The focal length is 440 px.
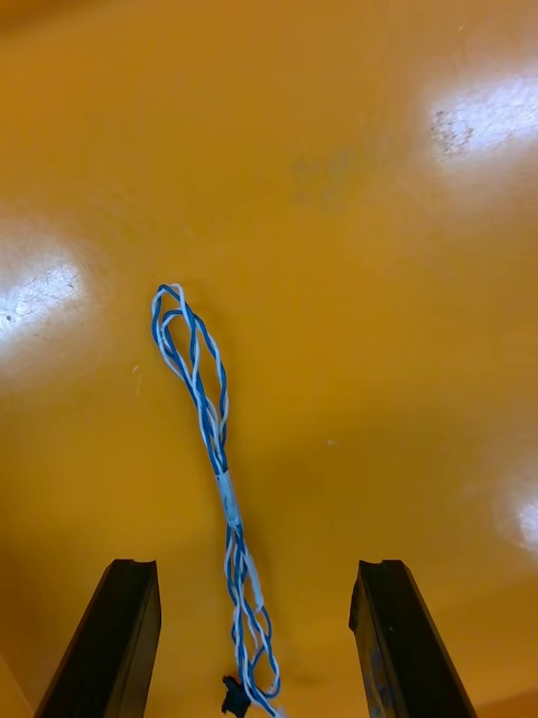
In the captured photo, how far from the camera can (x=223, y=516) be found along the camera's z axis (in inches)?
5.85

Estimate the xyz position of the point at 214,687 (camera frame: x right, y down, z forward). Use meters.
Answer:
(-0.017, 0.122, 0.162)

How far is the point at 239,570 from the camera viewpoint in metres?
0.151

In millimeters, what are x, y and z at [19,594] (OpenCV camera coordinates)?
(-84, 83, 154)

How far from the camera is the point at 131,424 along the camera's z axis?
14.2 cm

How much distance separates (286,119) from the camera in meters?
0.124

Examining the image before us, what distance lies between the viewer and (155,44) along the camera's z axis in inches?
4.73

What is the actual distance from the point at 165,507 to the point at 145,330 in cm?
6.0

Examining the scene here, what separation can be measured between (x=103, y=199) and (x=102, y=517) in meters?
0.102

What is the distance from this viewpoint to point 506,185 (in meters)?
0.129

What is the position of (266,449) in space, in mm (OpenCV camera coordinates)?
(2, 29, 144)

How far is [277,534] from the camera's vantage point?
0.150 m

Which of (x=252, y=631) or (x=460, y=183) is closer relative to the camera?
(x=460, y=183)

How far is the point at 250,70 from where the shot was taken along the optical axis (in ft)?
0.400

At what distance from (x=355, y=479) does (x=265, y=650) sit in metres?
0.073

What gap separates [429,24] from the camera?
12.0 cm

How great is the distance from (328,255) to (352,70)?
0.051m

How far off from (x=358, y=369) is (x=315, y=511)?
0.050 metres

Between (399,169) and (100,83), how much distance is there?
0.289 feet

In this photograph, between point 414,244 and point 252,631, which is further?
point 252,631
